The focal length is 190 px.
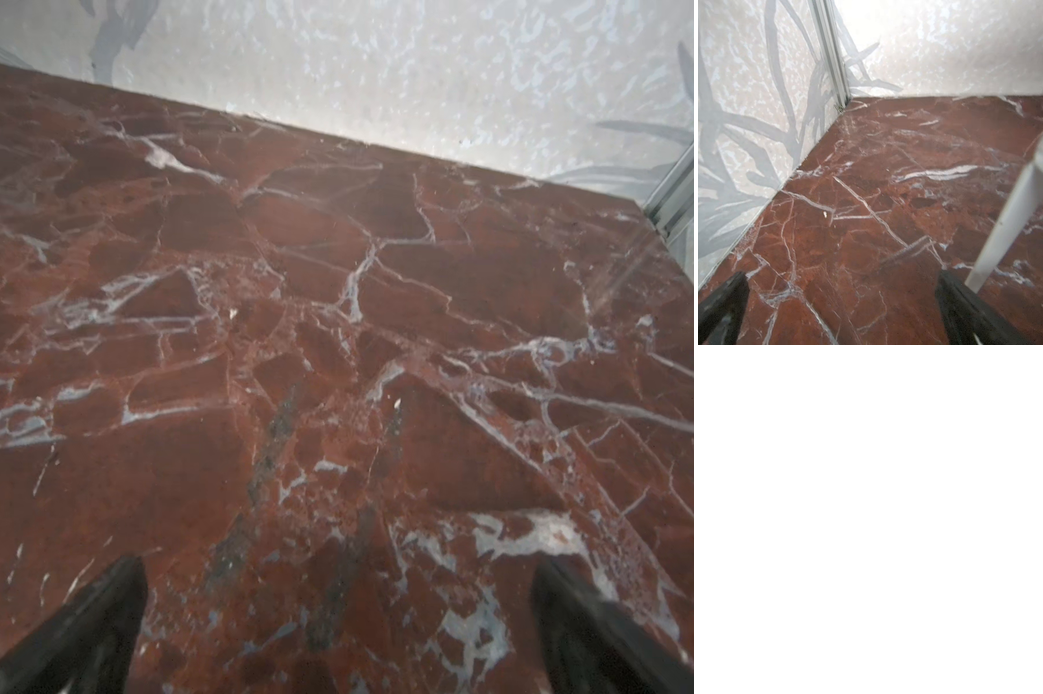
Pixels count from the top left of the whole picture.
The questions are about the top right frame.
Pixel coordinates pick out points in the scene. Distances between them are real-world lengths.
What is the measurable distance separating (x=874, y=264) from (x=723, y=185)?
0.249m

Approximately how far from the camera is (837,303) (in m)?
0.180

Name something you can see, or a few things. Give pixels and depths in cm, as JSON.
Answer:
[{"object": "shelf leg", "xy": [999, 233], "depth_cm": 8.7}]

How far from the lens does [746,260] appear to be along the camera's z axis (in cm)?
21.7

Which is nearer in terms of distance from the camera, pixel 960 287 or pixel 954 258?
pixel 960 287

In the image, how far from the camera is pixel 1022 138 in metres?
0.287

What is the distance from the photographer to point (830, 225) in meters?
0.237

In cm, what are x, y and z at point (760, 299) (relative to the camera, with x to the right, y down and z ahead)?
(-11.6, 12.4, 18.8)

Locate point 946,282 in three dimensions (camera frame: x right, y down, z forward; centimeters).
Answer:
(3.2, 4.5, 9.1)

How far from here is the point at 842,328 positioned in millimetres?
167

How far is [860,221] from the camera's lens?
235 mm

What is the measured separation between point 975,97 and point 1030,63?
0.284 ft

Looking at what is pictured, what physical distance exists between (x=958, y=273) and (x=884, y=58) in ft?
1.277

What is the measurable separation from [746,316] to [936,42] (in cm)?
47.0

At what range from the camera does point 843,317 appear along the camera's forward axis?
6.76 inches

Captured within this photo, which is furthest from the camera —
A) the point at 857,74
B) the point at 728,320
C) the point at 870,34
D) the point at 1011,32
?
the point at 857,74

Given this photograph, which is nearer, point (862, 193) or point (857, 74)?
point (862, 193)

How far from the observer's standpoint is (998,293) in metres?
0.175
